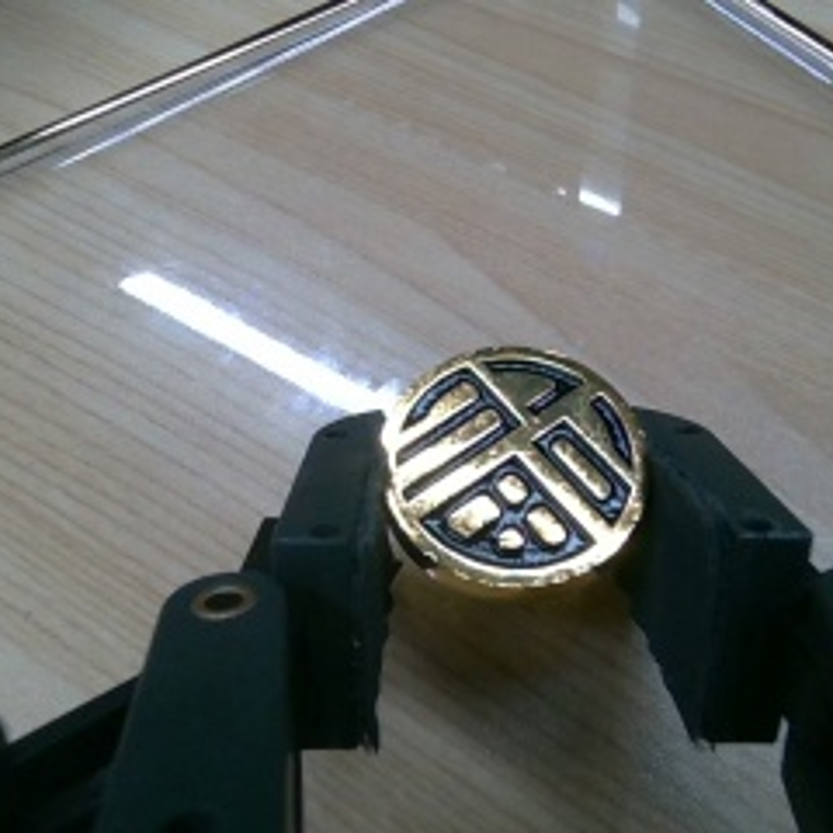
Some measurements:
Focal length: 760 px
Planning a pinch grasp: is the round gold knob narrower than the 1.3 centimeters finger gap?
No
